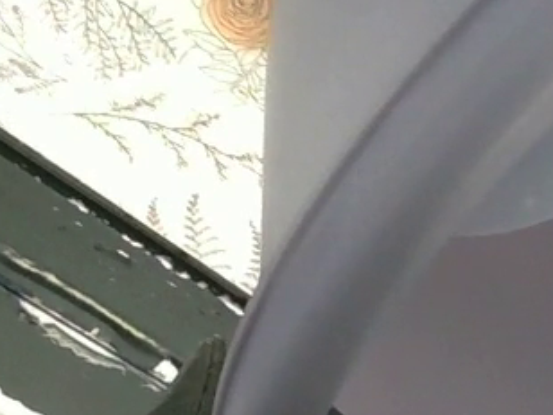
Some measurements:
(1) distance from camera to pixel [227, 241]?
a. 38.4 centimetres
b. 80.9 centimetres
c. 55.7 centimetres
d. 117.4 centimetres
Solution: a.
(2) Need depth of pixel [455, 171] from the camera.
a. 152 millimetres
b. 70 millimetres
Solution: b.
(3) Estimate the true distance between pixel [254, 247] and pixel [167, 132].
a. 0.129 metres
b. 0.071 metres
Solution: b.
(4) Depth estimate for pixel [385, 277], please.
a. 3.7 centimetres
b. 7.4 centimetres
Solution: b.
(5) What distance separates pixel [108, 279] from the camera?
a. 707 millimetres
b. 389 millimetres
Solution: b.
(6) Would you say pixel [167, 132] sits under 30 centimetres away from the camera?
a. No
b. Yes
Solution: a.
